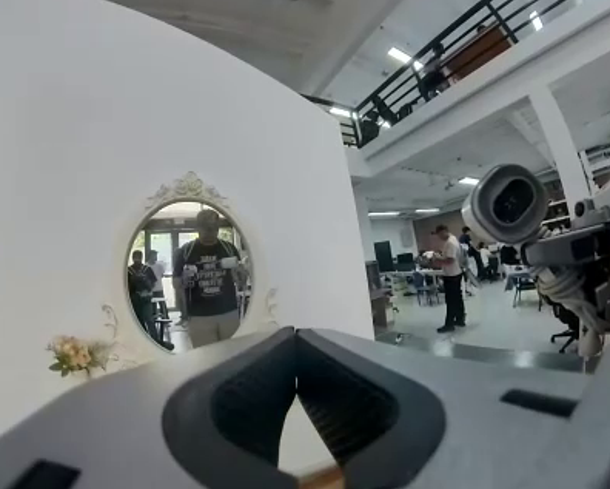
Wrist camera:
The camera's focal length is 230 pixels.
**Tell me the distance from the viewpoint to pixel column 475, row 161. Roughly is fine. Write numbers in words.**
three hundred sixty-eight centimetres

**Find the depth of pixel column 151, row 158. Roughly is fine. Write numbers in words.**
seventy-one centimetres

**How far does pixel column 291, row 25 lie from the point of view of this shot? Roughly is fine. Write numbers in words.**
three hundred sixty-four centimetres

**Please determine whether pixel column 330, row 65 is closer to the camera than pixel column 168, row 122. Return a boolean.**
false

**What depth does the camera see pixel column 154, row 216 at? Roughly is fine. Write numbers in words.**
seventy-one centimetres

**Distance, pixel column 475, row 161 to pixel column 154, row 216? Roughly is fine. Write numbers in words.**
four hundred ninety-eight centimetres

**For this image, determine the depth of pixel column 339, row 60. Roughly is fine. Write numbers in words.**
three hundred ninety centimetres

